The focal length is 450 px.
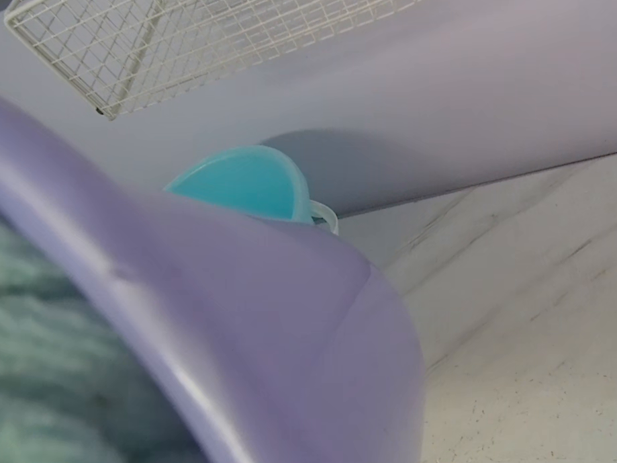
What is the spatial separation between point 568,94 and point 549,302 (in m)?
0.22

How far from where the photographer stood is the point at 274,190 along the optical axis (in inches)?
19.27

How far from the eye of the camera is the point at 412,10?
0.45 meters

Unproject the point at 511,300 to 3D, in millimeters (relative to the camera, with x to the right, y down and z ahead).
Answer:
(220, 69, 456)

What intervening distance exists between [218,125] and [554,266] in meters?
0.42

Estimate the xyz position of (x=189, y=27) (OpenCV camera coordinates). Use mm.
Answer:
(-106, -175, 463)

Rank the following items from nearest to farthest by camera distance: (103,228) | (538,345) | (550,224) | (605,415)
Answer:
(103,228) < (605,415) < (538,345) < (550,224)

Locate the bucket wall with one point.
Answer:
(231, 335)

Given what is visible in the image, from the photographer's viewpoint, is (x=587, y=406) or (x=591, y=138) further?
(x=591, y=138)

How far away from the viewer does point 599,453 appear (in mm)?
339

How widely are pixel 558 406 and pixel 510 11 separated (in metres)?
0.35

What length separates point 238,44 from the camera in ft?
1.54

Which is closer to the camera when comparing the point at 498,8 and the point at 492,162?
the point at 498,8

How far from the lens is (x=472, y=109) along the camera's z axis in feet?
1.67

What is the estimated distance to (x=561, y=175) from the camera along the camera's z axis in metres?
0.51

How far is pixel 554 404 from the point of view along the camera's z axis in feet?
1.24

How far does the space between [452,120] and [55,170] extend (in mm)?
515

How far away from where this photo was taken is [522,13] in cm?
43.0
